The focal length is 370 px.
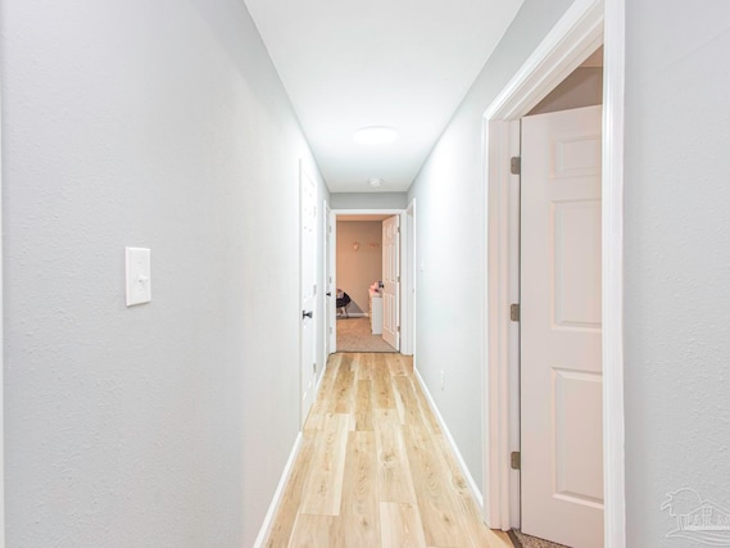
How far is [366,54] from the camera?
5.99ft

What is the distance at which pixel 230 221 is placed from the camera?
132 cm

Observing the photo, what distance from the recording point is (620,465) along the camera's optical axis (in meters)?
0.95

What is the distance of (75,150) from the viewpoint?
595 millimetres

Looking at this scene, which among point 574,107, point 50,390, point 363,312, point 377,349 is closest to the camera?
point 50,390

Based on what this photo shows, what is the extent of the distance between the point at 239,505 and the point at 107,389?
0.98 m

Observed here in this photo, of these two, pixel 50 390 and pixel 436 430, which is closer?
pixel 50 390

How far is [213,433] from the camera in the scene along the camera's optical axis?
117 centimetres

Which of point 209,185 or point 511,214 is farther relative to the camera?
point 511,214

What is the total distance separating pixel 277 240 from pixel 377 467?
1.55m

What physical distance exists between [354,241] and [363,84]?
6.82 metres

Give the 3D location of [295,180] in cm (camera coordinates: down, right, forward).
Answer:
(-66, -49, 260)

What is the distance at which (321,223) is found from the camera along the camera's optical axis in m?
4.17

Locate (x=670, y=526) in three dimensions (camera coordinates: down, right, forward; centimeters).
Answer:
(53, 64, 81)

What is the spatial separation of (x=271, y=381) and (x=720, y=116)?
6.02 feet

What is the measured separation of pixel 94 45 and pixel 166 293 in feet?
1.70

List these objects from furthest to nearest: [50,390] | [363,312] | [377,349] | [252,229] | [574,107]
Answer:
[363,312] → [377,349] → [574,107] → [252,229] → [50,390]

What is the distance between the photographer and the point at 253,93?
1586 millimetres

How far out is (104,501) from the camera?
2.22 ft

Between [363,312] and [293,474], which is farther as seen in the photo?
[363,312]

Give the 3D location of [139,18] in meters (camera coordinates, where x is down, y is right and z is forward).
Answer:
(-0.54, -0.48, 0.77)

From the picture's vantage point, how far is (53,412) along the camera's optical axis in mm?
559

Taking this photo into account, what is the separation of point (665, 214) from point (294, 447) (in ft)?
7.62
